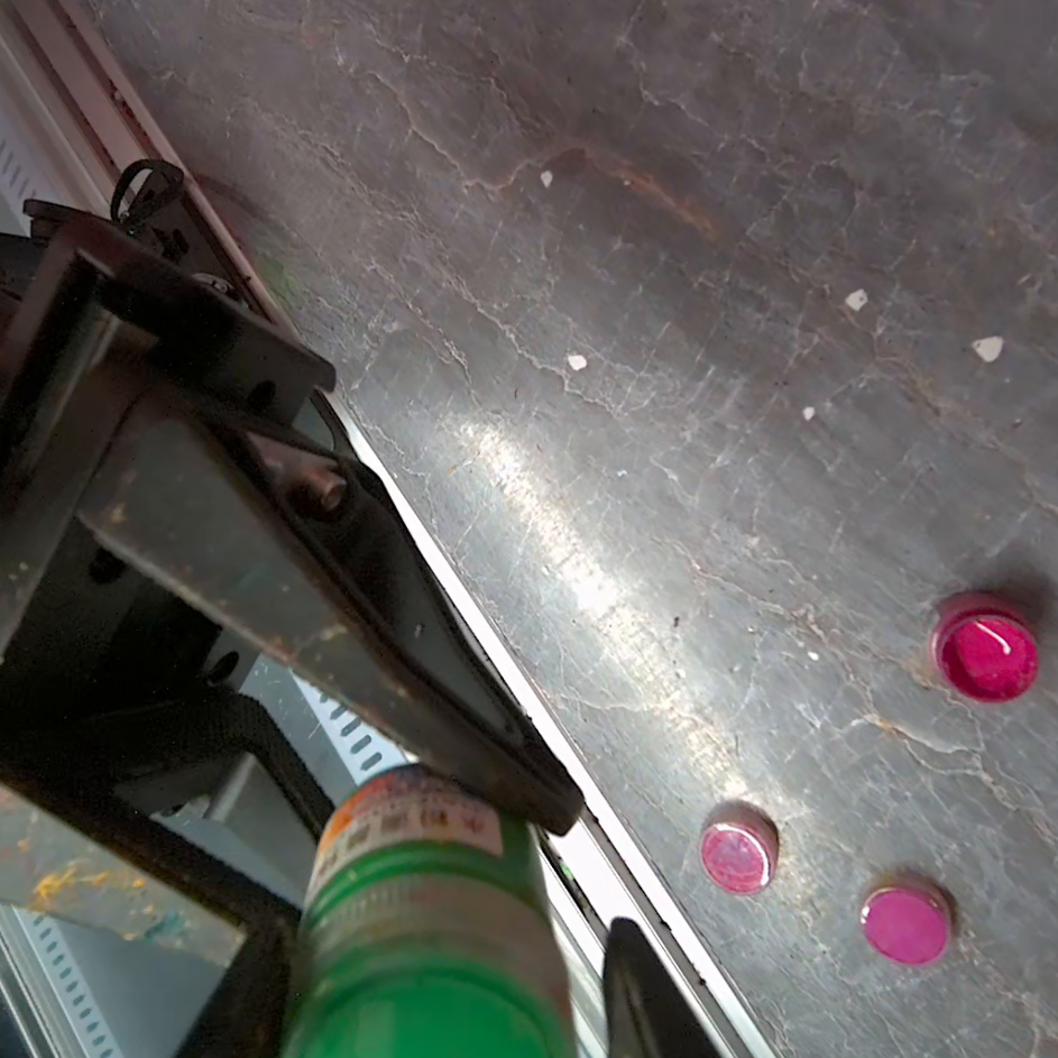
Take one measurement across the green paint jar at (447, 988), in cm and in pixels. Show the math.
Real size ≈ 3.1 cm
Edge pixels: (298, 964), (569, 1008)
Size in pixels = √((569 - 298)² + (1008 - 964)²) = 275 px
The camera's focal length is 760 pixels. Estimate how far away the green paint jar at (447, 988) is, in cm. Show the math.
Depth = focal length × real size / size in pixels = 760 × 3.1 / 275 = 8.6 cm
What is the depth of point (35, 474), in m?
0.107
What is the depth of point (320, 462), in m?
0.139
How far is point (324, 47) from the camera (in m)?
0.395
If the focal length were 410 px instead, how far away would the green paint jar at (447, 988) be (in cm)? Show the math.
Depth = focal length × real size / size in pixels = 410 × 3.1 / 275 = 4.6 cm
